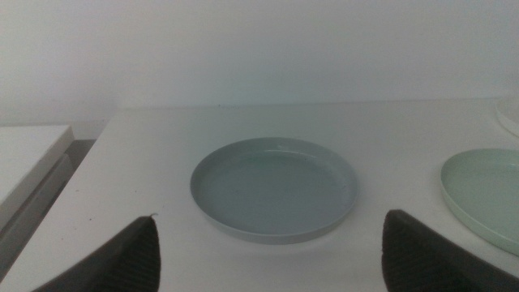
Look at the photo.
**Question:** What distance lies between the grey-blue bowl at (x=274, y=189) and the tips of the gripper (centimetres)?
**Answer:** 30.0 cm

